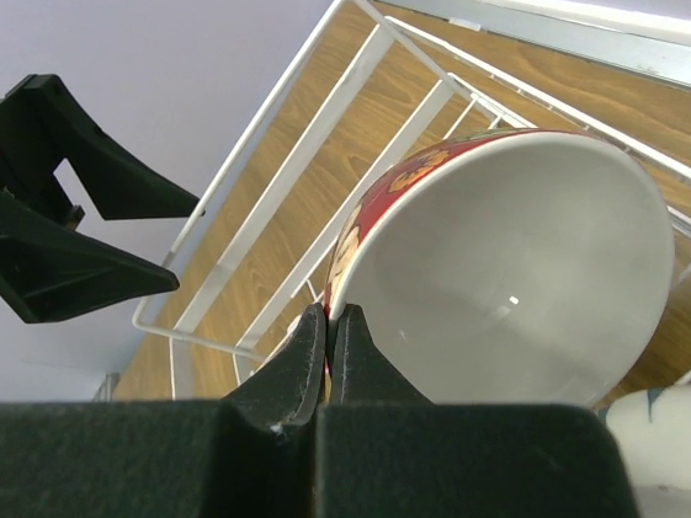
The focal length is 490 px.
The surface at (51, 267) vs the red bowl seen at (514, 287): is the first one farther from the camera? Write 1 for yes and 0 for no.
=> 1
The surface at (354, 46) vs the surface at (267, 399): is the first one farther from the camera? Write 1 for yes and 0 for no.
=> 1
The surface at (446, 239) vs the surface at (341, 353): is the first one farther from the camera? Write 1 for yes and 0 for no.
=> 1
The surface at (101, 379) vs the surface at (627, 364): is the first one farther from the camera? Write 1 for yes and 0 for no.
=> 1
